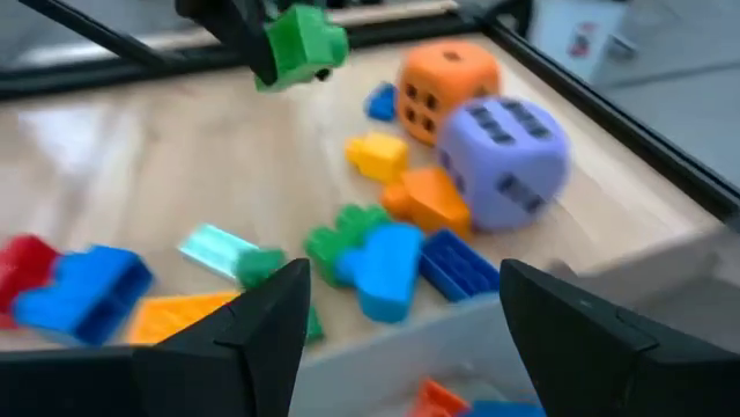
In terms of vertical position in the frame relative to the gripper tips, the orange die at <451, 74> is further up.
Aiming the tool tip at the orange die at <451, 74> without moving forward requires 2.4 inches right and 2.0 inches up.
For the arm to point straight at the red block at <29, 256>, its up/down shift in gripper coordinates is 2.9 inches down.
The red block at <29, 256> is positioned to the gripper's left.
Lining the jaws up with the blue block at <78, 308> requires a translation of 7.8 inches left and 3.4 inches down.
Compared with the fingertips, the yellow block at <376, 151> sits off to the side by 0.3 inches left.
